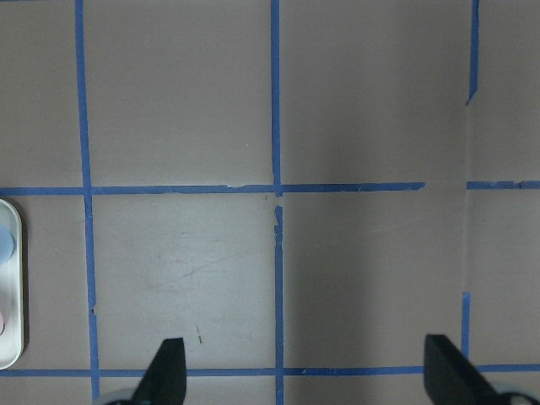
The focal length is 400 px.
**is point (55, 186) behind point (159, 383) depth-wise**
yes

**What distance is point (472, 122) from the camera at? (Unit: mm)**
481mm

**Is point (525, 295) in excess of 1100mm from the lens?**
no

